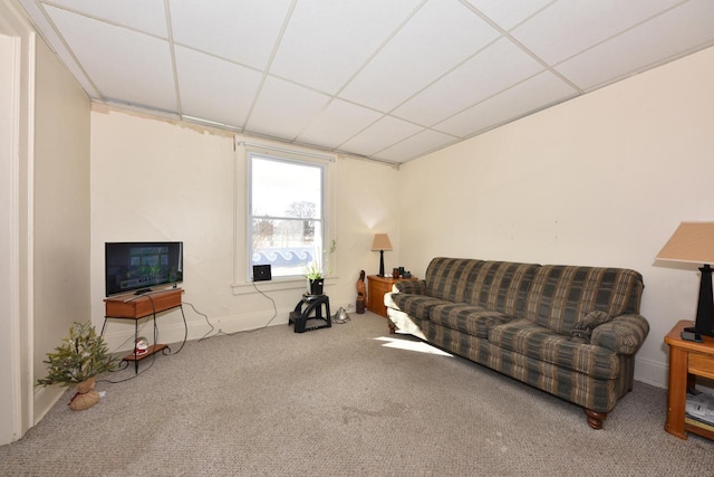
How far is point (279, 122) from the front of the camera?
3213mm

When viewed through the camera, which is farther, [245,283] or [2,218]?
[245,283]

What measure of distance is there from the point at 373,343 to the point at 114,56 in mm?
3463

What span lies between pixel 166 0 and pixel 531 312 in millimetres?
3601

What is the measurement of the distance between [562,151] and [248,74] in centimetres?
308

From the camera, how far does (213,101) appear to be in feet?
9.05

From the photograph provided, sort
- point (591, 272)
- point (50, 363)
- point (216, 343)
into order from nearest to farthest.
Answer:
1. point (50, 363)
2. point (591, 272)
3. point (216, 343)

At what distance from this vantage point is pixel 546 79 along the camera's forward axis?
7.77 ft

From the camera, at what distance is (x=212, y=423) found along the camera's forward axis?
5.79 feet

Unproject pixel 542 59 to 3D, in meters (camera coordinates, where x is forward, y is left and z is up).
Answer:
(2.11, -1.44, 1.38)

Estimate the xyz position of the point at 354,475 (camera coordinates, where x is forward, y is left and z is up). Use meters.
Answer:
(1.38, 0.01, -1.21)

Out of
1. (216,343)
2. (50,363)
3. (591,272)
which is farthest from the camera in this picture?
(216,343)

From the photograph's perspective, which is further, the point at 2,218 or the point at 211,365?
the point at 211,365

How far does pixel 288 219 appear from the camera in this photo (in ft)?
12.7

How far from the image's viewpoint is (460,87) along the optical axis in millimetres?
2482

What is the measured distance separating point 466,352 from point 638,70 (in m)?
2.79

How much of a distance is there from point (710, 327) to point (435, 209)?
285cm

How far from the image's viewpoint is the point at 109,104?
280 centimetres

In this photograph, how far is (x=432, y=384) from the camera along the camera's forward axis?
2.24 metres

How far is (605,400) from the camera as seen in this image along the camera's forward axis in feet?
5.56

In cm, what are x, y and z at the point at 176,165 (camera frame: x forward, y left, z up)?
(314, 208, 84)

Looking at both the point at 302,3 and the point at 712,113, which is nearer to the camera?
the point at 302,3

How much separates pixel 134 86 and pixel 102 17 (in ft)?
2.85
